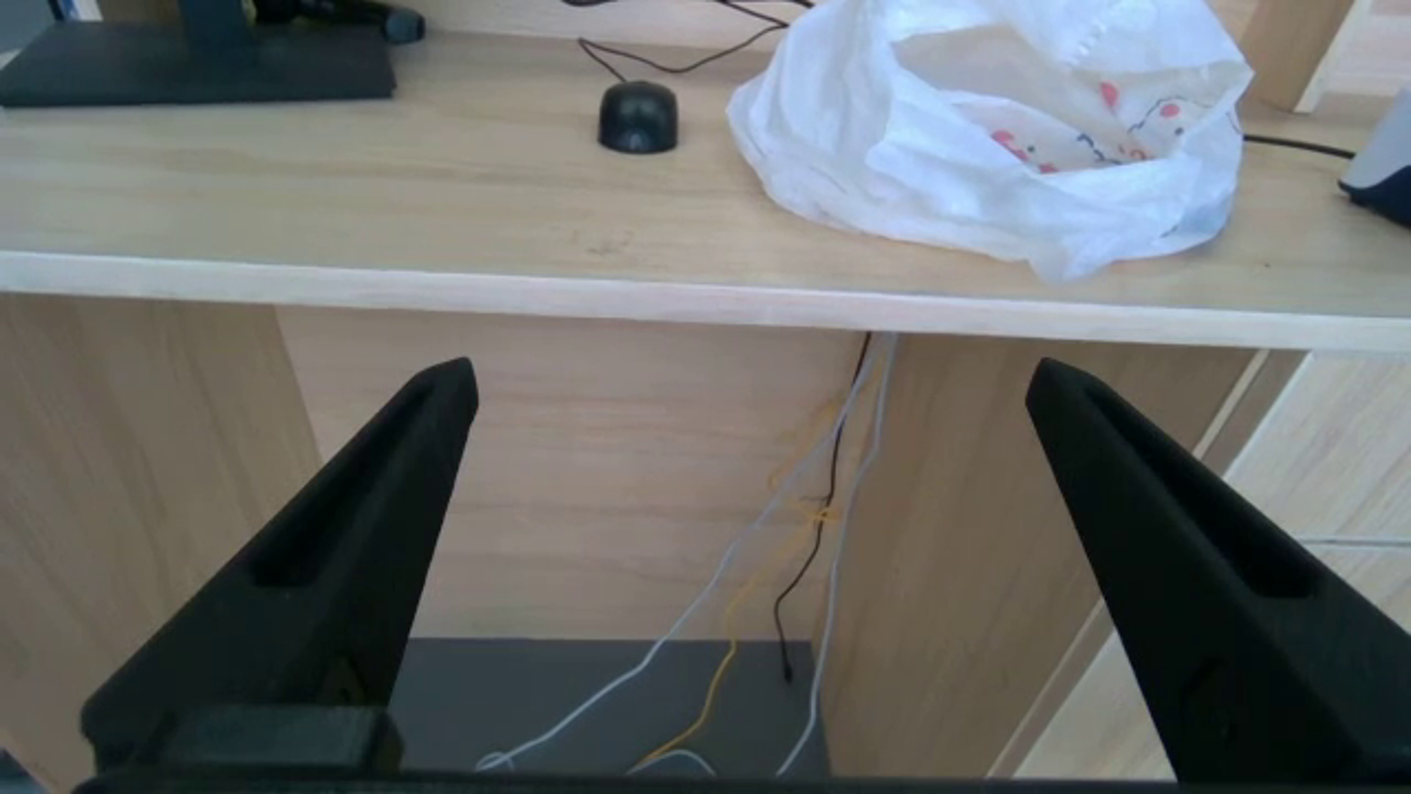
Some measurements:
How far off is the bag from whoever took this picture (millimeters)? No need to be exact.
=> 445 mm
How far off is the mouse at pixel (x=633, y=113) from whoever took this picture (millimeters)? No need to be exact.
=> 428 mm
The bag at pixel (x=1090, y=144) to the mouse at pixel (x=633, y=113), how far (millimeters)? No need to be exact.
=> 287 mm
